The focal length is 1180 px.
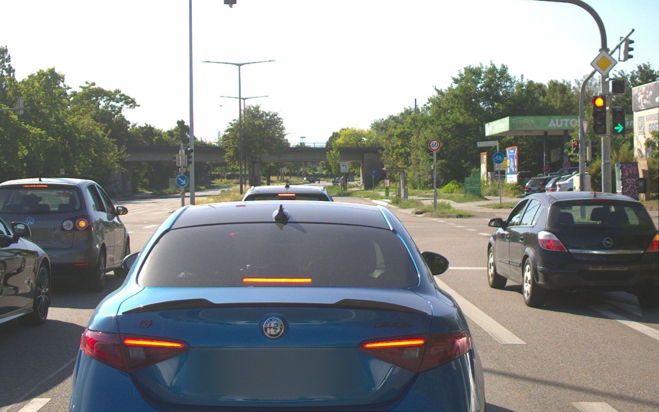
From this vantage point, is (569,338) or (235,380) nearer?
(235,380)

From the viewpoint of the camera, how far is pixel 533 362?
10180 millimetres

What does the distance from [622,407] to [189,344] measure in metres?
4.47

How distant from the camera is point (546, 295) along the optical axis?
14.4m

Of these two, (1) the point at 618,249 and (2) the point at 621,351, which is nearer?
(2) the point at 621,351

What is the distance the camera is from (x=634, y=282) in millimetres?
13881

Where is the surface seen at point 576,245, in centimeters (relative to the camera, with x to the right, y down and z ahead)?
(299, 52, 1410)

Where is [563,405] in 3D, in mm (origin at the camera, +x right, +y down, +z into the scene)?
(1644, 1408, 8183)

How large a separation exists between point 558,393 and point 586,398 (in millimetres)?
297

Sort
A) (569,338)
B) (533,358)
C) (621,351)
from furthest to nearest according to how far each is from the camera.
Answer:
(569,338) → (621,351) → (533,358)

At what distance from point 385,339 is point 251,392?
22.3 inches

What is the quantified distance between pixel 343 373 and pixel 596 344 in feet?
24.1

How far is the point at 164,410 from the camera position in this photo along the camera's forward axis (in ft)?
15.1

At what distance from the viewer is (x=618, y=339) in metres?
11.8

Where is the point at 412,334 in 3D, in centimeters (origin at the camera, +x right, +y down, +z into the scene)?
(33, 52, 464)

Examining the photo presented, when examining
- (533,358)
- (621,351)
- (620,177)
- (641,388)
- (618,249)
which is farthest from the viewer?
(620,177)

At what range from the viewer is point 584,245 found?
14080 mm

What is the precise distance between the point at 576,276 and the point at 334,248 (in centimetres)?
931

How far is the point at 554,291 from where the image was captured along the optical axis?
1439 cm

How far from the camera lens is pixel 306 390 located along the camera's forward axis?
461 cm

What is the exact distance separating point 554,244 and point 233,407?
33.5ft

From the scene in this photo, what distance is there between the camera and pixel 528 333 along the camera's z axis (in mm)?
12207

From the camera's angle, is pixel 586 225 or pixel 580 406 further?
pixel 586 225
